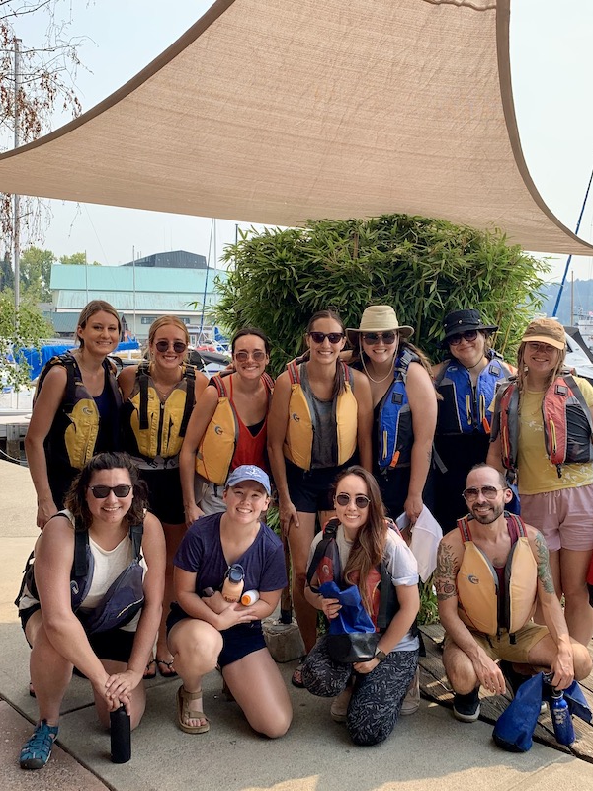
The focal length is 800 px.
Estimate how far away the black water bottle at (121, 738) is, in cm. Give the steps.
Endpoints: (120, 706), (120, 764)
Physical size ≈ 21.5 cm
Size in pixels = 764 - 706 = 58 px
Depth = focal length · physical size / size in pixels = 800 · 21.5 / 58 = 296.6 cm
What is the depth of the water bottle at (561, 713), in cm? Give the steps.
Endpoints: (554, 687), (567, 746)
Physical size ≈ 24.1 cm
Size in pixels = √((567 - 554)² + (746 - 687)²) = 60 px
Depth = focal length · physical size / size in pixels = 800 · 24.1 / 60 = 321.3 cm
